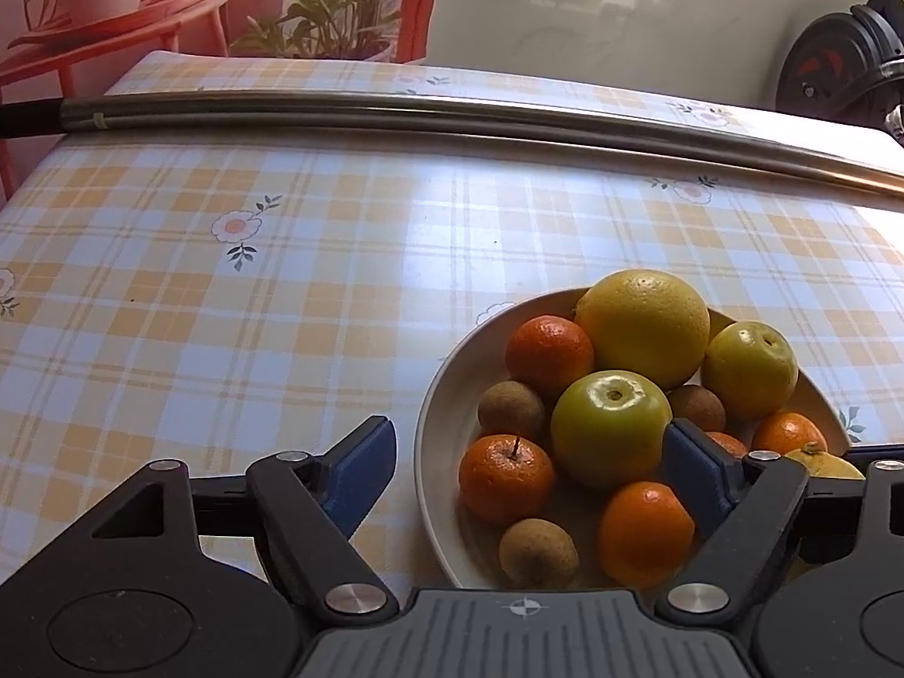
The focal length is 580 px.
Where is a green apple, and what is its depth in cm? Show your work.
Location: (607, 422)
Edges: (592, 487), (623, 370)
Span in pixels = sqrt((623 - 592)^2 + (487 - 370)^2) = 121 px
Actual span ≈ 4.6 cm
Distance = focal length * actual span / span in pixels = 580 * 4.6 / 121 = 22.0 cm
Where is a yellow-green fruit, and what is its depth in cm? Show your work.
Location: (646, 320)
Edges: (577, 304), (706, 344)
Span in pixels = sqrt((706 - 577)^2 + (344 - 304)^2) = 135 px
Actual span ≈ 6.1 cm
Distance = focal length * actual span / span in pixels = 580 * 6.1 / 135 = 26.2 cm
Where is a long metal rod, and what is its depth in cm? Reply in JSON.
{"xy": [168, 110], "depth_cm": 37.0}
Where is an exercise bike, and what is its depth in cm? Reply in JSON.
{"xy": [857, 64], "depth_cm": 113.8}
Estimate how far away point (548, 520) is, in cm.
21.1
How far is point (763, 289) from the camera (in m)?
0.357
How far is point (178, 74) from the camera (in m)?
0.455
